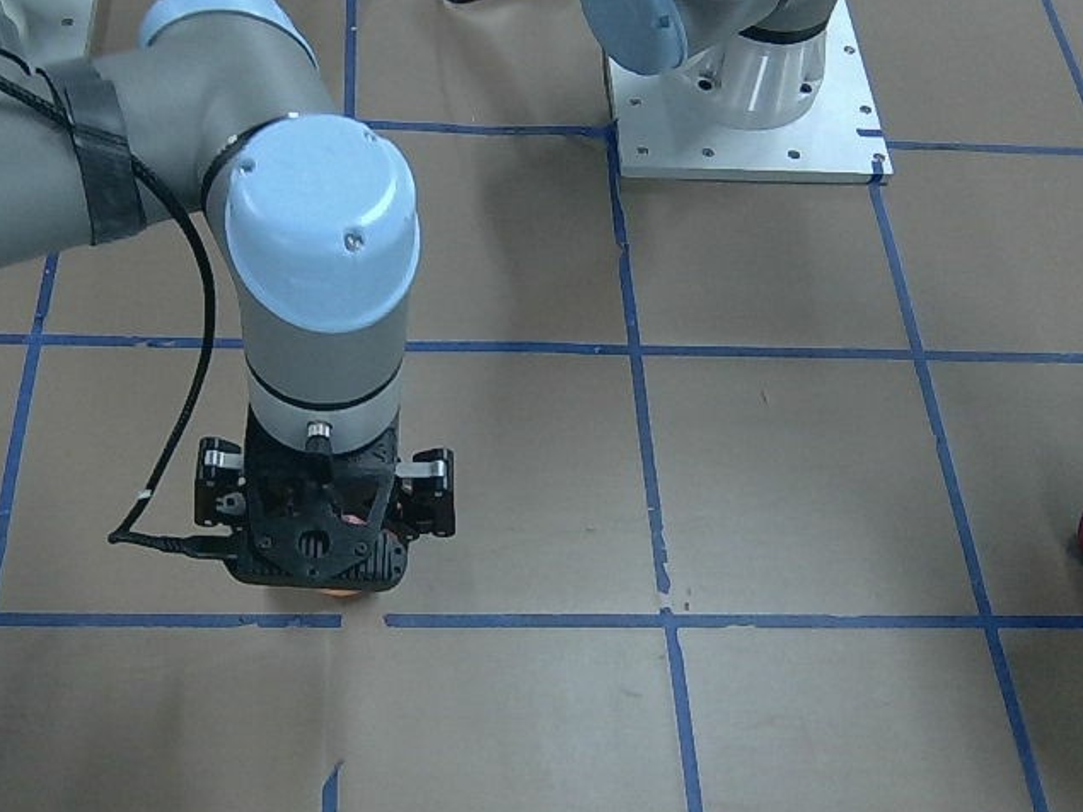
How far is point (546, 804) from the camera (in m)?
0.80
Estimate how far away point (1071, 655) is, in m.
0.86
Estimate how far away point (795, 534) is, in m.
0.91
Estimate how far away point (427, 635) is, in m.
0.85
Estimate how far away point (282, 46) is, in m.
0.53
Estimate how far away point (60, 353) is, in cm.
95.3
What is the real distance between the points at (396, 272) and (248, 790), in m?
0.45
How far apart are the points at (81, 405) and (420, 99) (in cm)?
43.1
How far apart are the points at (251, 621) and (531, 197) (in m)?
0.46
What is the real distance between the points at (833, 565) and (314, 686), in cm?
39.8
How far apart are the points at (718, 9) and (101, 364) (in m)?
0.55
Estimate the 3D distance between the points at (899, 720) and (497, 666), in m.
0.28
